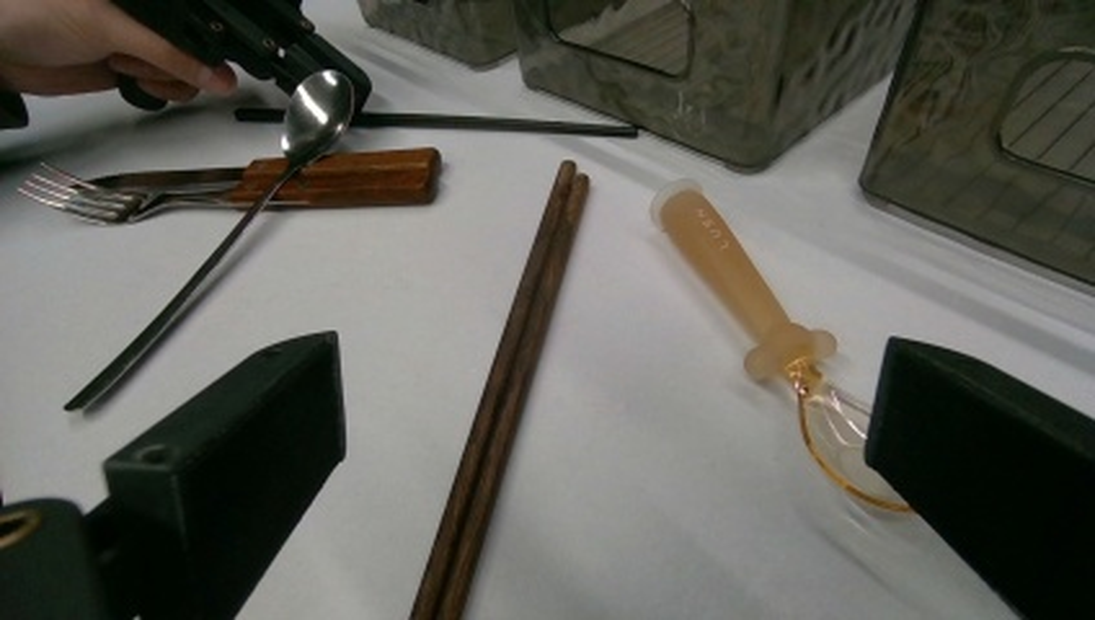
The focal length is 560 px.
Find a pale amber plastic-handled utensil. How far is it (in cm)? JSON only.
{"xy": [791, 347], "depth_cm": 15.5}
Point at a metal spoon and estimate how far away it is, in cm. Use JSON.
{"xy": [321, 107], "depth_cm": 26.5}
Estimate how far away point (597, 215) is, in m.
0.221
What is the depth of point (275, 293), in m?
0.217
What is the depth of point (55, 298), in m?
0.236
